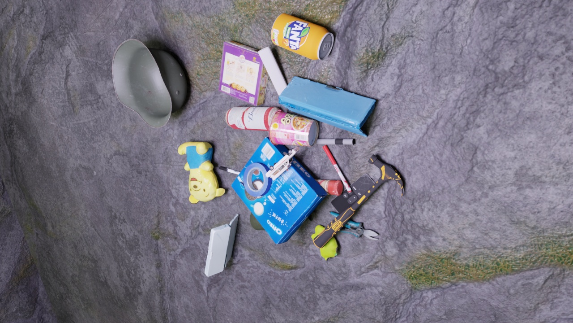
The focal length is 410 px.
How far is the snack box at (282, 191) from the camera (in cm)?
115.7
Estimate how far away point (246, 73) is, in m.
1.138
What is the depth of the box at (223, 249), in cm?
136.3
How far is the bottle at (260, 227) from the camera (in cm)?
122.5
